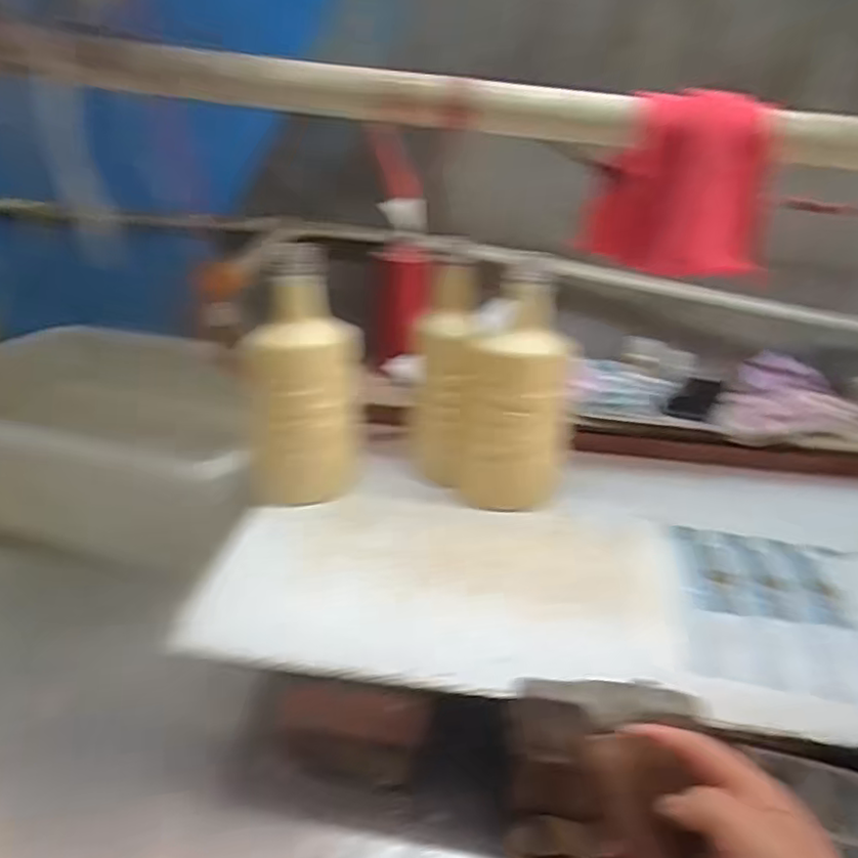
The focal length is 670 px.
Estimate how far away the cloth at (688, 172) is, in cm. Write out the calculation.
Edges: (590, 201), (764, 201)
Actual size ≈ 15.4 cm
Apparent size = 764 - 590 = 174 px
Depth = focal length × actual size / apparent size = 670 × 15.4 / 174 = 59.3 cm
